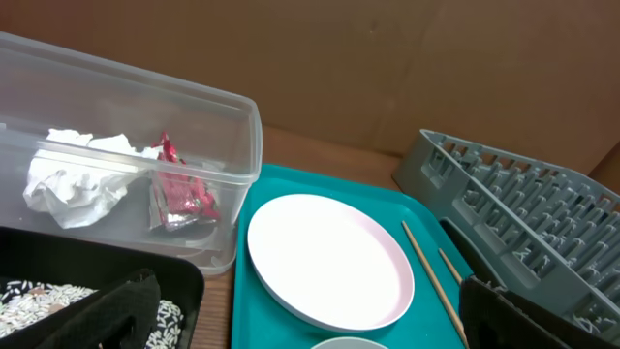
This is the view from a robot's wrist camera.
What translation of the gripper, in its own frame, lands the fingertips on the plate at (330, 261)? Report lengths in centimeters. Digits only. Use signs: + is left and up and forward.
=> -2.2, -16.7, 20.2
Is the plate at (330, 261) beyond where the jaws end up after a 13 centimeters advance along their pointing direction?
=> Yes.
